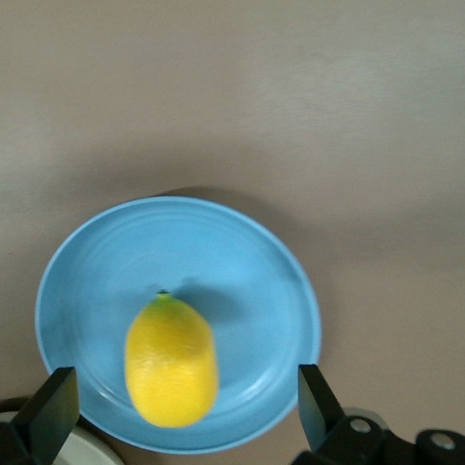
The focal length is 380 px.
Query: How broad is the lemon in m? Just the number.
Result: 0.057
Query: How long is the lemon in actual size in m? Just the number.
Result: 0.081
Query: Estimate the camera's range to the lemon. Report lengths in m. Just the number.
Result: 0.221
